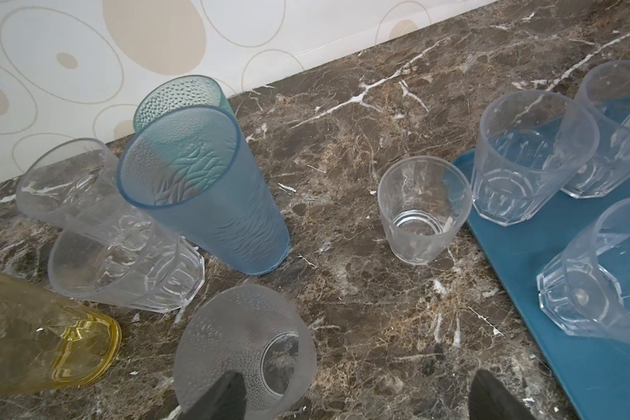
If the robot turned its wrist camera as little as possible so that the blue tumbler at (x=187, y=175) just slipped out of view, would it turn right or left?

right

If the smaller tumbler at (x=418, y=206) is struck on the side facing away from the blue tumbler at (x=187, y=175), which way does it get knocked from the camera's view, right or left?

left

